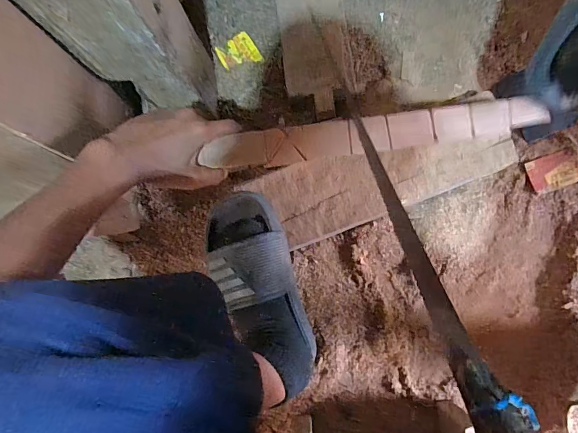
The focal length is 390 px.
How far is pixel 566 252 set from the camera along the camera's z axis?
55.1cm

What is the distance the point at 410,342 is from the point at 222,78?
496 millimetres

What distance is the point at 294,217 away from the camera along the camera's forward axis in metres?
0.543

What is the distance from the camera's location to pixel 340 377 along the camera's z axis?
21.56 inches

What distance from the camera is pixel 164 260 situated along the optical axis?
1.990 feet

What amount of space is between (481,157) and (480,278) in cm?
18.0

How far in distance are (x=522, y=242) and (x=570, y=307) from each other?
108mm

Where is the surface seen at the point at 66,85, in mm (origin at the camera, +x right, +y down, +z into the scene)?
(-240, -142, 439)

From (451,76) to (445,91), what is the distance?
2.5 cm

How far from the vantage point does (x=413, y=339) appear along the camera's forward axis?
0.563 metres

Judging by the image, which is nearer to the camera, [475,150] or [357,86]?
[475,150]

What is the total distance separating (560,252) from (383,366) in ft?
1.017

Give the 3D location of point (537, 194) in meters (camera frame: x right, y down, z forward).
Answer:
(0.382, -0.034, 0.578)

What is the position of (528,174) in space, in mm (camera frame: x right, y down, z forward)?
(371, -66, 581)

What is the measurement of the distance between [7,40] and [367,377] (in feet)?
1.886

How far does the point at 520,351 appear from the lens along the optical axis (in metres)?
0.545

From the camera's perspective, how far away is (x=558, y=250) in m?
0.555

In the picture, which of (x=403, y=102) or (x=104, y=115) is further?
(x=403, y=102)

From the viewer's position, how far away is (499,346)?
553 mm

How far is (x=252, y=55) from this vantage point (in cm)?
62.3

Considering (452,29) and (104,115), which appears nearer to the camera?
(104,115)
